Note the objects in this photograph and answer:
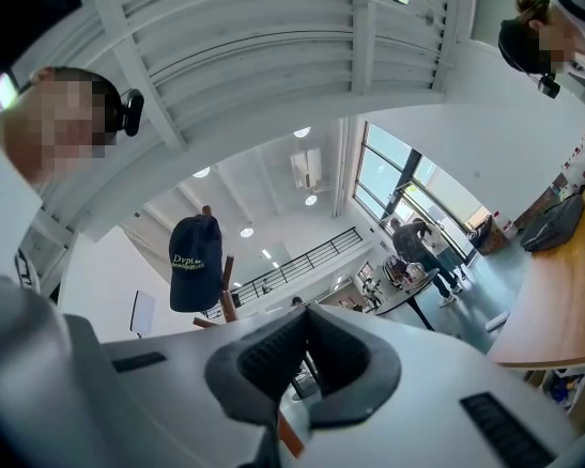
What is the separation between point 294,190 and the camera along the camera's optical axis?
5970mm

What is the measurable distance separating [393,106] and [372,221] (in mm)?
4658

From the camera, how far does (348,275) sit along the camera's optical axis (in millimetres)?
7512

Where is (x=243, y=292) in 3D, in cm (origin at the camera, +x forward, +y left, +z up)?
(668.2, 213.0, -250.6)

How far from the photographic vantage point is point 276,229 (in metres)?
7.09

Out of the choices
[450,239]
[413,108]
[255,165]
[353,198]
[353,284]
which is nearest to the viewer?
[413,108]

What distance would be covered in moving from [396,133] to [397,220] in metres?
2.12

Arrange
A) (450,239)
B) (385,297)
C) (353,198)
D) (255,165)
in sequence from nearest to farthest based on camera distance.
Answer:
1. (450,239)
2. (255,165)
3. (385,297)
4. (353,198)

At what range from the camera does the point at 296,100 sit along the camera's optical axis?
4.573 feet

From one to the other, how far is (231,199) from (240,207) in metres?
0.49

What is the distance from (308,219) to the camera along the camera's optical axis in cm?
722.0

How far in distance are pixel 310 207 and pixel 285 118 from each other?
579.0cm

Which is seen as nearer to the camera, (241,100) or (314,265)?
(241,100)

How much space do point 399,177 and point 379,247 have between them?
115.22 inches

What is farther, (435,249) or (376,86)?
(435,249)

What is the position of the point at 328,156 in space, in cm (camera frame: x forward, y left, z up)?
(519.3, -124.5, 271.4)

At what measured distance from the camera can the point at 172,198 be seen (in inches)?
165.55

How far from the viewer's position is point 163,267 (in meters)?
5.00

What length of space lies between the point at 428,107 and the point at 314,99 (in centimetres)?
250.5

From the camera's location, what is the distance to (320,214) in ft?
23.90

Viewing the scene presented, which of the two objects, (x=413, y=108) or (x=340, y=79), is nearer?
(x=340, y=79)

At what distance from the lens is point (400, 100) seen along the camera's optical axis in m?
1.47

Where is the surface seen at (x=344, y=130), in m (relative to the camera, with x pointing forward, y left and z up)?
(4.046, -1.491, 3.015)
